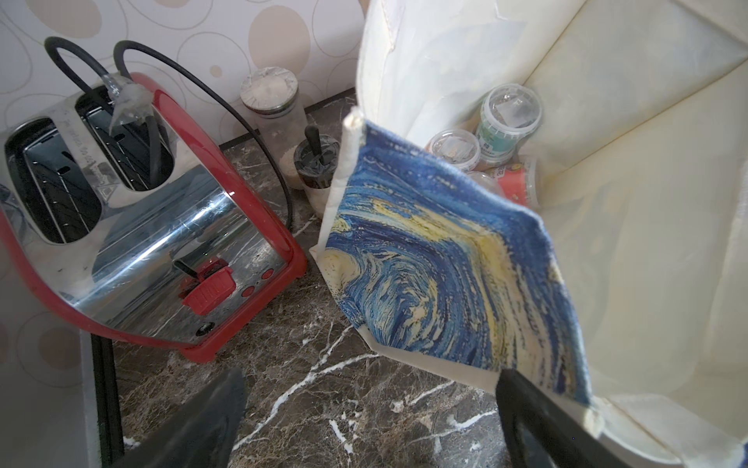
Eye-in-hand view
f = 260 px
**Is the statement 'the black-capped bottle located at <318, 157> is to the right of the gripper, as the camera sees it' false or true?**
false

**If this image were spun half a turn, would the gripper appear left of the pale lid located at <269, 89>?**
yes

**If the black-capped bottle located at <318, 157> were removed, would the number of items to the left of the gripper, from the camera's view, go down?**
yes

